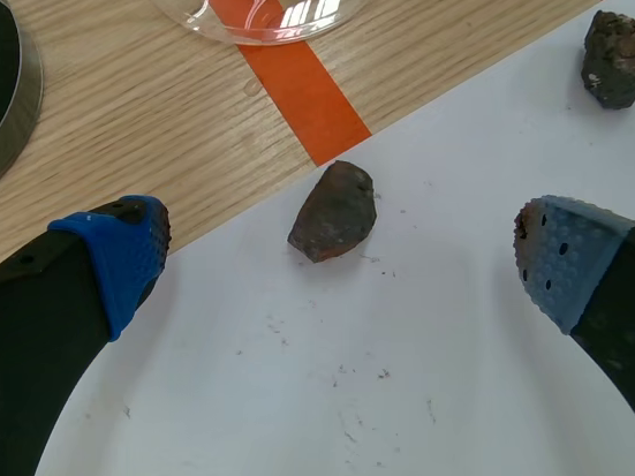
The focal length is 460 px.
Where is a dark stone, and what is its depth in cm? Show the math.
Location: (332, 214)
Edge pixels: (309, 258), (366, 173)
Apparent size = sqrt((366 - 309)**2 + (258 - 173)**2) = 102 px
Actual size ~ 2.7 cm
Depth = focal length * actual size / apparent size = 460 * 2.7 / 102 = 12.2 cm
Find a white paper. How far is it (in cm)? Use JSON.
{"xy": [391, 392], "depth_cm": 12.0}
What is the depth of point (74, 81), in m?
0.140
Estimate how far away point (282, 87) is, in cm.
14.2
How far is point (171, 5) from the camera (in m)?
0.147
